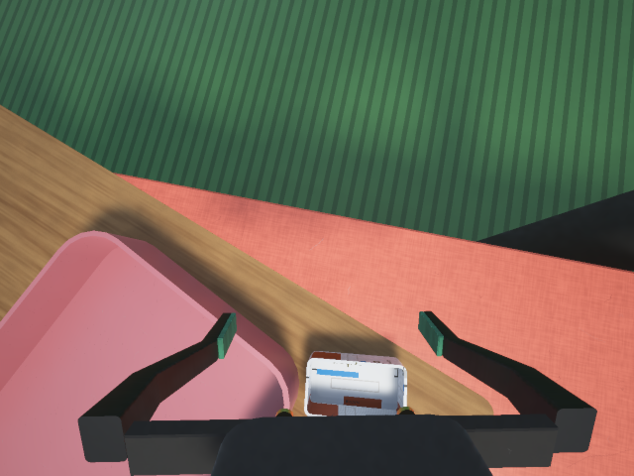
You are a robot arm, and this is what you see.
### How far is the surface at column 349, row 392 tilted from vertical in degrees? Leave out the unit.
90

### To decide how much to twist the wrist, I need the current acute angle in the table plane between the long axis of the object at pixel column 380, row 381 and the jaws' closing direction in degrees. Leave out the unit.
4

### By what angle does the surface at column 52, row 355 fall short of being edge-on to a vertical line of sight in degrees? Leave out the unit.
90

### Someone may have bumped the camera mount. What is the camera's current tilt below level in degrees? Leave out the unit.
80

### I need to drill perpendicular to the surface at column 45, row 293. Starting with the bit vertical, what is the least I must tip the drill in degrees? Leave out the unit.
90

